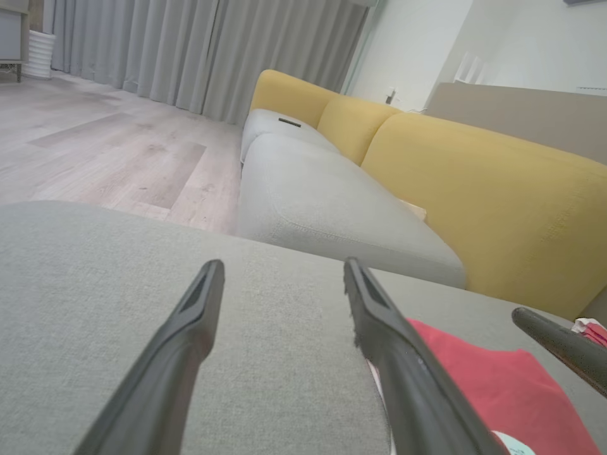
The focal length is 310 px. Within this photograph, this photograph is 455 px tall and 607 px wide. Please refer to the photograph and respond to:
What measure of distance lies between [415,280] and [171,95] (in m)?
3.605

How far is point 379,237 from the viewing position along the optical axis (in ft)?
2.456

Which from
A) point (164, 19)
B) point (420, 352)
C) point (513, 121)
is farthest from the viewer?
point (164, 19)

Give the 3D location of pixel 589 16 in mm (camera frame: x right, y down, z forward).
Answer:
(1228, -907, 1355)

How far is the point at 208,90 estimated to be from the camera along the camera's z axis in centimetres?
339.4

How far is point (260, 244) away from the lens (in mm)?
461

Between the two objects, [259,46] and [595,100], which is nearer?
[595,100]

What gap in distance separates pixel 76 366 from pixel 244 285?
0.170m

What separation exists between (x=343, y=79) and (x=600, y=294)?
3.358 m

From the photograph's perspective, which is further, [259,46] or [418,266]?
[259,46]

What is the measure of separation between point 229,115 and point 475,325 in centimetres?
360.5

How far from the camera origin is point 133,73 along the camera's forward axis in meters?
3.184

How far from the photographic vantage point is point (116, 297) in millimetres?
257

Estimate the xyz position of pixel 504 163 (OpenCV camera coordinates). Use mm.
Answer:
(551, -175, 885)

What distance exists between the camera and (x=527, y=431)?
247 mm

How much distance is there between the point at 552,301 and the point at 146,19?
12.651ft

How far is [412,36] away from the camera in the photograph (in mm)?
2271

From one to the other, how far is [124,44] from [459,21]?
3067 millimetres

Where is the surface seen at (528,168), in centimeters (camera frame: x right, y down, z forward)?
(57.0, -15.0, 81.7)

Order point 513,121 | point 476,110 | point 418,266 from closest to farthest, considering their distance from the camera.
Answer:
point 418,266
point 513,121
point 476,110

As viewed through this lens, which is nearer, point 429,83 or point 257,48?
point 429,83

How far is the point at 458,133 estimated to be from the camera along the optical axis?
3.725ft

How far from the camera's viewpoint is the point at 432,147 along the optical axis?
1.195 metres
